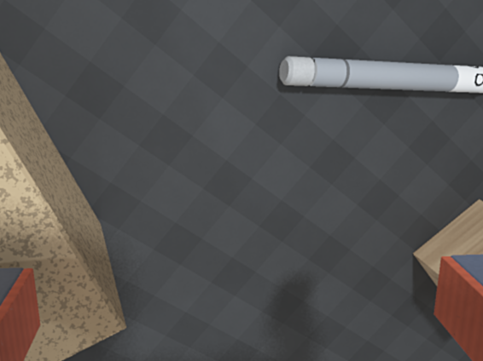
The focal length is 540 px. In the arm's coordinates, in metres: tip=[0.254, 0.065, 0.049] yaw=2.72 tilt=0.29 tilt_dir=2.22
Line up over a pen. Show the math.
Pen: at (390, 75)
Going straight down, the gripper lands at: (160, 161)
Offset right in the picture ~ 0.071 m
Offset up in the picture ~ 0.022 m
Picture right, in the arm's axes = (cos(yaw), sin(yaw)) = (cos(2.72), sin(2.72)) = (-0.912, 0.409)
Picture up, in the arm's axes = (-sin(yaw), cos(yaw)) = (-0.409, -0.912)
Move = offset right * picture right + offset up * picture up = 0.071 * (-0.912, 0.409) + 0.022 * (-0.409, -0.912) = (-0.074, 0.009) m
Goal = tip + move = (0.254, 0.065) + (-0.074, 0.009) = (0.180, 0.074) m
Length of the move = sqrt((-0.074)**2 + 0.009**2) = 0.075 m
Lined up before the move (within 0.02 m)? 0.075 >= 0.02, so no
